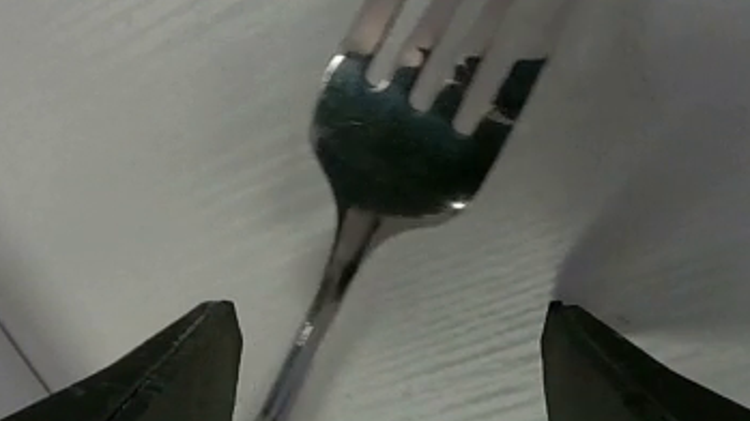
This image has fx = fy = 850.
- Along the viewing direction, how far away is the silver fork? I need it in metres. Round it.
- 0.12m
